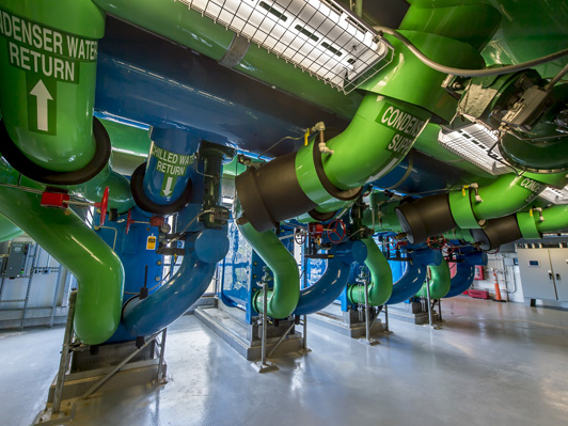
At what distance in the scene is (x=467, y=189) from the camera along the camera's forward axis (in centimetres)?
225

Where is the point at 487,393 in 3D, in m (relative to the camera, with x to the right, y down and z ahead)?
(2.00, 1.78, 2.49)

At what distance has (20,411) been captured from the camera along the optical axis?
76.3 inches

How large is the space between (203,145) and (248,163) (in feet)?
1.71

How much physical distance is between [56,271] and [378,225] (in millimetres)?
6014

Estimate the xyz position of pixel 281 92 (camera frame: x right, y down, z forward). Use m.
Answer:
(-0.02, -0.70, 1.43)

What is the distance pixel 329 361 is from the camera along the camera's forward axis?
3.13m

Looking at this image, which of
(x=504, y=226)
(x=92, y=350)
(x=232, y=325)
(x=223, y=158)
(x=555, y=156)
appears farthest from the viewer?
(x=232, y=325)

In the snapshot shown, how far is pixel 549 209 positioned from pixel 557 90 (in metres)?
2.96

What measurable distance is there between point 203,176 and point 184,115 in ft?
2.86

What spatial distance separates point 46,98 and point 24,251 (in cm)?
528

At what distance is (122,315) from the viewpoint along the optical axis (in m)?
2.24

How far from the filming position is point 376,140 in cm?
99

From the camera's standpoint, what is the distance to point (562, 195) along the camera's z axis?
8.30ft

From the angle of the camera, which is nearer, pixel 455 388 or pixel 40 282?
pixel 455 388

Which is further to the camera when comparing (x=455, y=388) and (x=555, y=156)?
(x=455, y=388)

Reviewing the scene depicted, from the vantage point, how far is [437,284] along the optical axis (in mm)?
5235

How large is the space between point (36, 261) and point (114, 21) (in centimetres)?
556

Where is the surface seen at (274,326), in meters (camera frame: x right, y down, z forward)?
(-0.13, 1.56, 3.39)

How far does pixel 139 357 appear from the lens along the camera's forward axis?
2.62m

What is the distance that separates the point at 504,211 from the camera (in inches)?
83.1

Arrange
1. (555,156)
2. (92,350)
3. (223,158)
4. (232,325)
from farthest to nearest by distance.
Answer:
(232,325)
(92,350)
(223,158)
(555,156)
